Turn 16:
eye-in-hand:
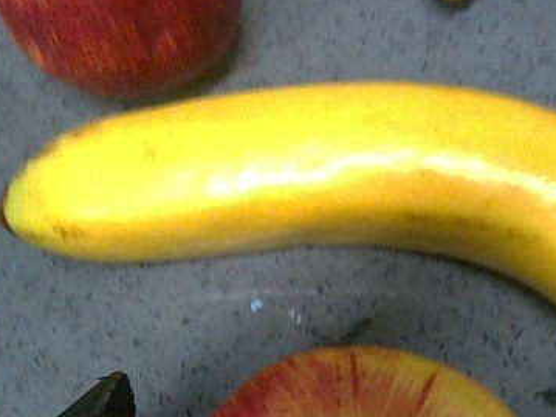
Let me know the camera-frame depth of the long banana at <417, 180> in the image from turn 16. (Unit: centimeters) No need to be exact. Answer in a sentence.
Looking through the camera, the long banana at <417, 180> in the image from turn 16 is about 14 cm away.
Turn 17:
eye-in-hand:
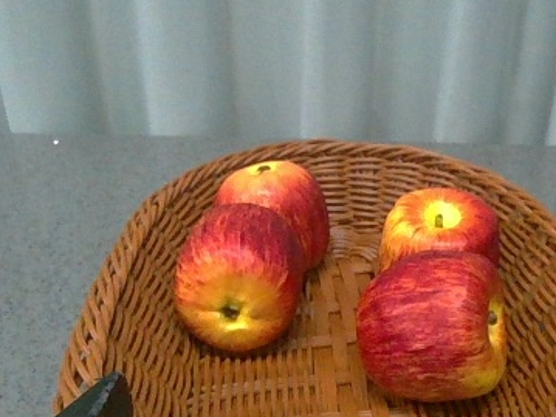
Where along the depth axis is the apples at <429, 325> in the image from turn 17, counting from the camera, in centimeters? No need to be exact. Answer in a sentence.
The depth of the apples at <429, 325> in the image from turn 17 is 25 cm.
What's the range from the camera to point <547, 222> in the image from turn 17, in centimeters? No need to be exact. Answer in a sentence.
Point <547, 222> in the image from turn 17 appears at a camera distance of 33 cm.
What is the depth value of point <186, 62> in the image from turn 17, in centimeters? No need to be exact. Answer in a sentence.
Seen from the camera, point <186, 62> in the image from turn 17 lies at a depth of 65 cm.
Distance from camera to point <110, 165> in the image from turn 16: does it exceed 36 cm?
No.
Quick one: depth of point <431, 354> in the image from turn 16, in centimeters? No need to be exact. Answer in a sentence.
The z-distance from the camera to point <431, 354> in the image from turn 16 is 15 cm.
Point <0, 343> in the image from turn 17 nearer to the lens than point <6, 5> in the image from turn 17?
Yes.
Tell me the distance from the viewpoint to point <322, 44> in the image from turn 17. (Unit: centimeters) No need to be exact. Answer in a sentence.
Measured from the camera, point <322, 44> in the image from turn 17 is 61 cm away.
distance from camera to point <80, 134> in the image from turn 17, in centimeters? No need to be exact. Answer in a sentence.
In camera coordinates, point <80, 134> in the image from turn 17 has a depth of 70 cm.
